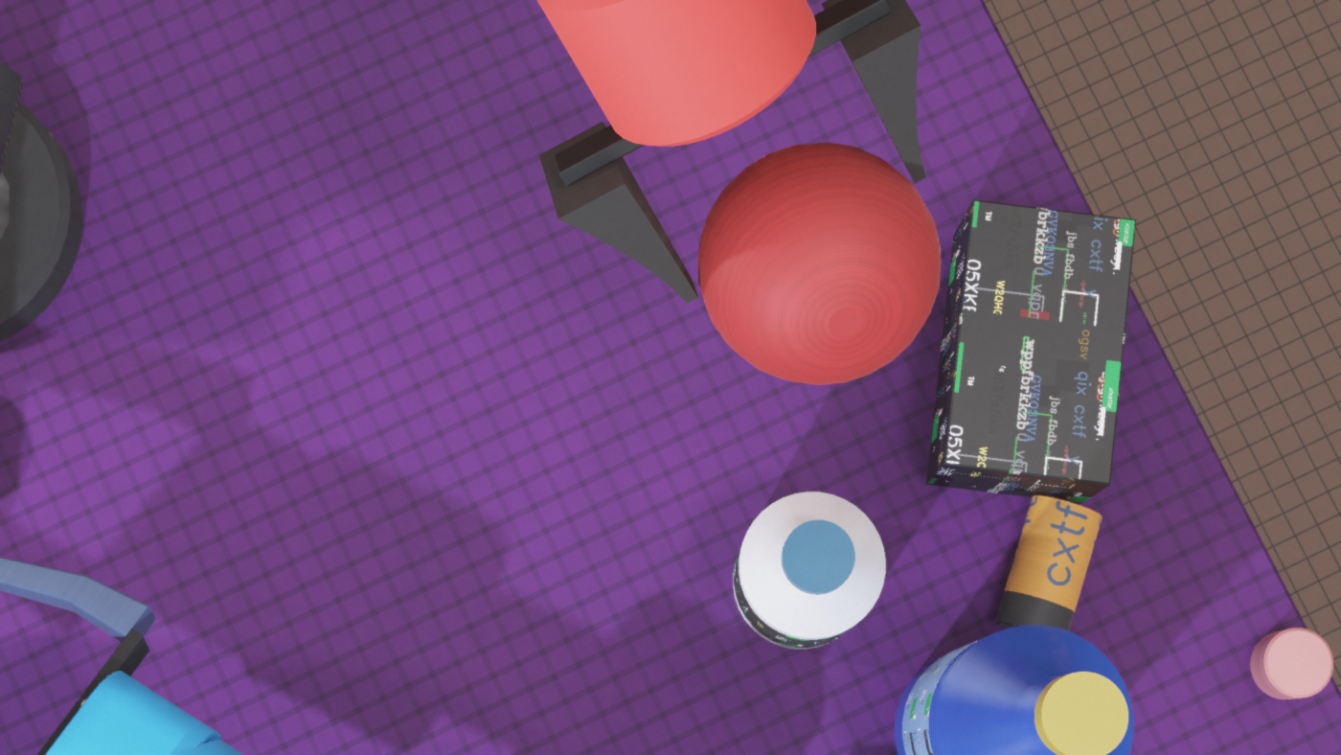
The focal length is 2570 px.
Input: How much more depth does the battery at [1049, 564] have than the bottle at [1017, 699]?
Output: That's about 8.4 inches.
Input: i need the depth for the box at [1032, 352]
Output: The depth is 44.5 inches.
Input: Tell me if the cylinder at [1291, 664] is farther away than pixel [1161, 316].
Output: No
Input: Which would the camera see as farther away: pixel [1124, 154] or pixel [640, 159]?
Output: Pixel [1124, 154] sits farther back.
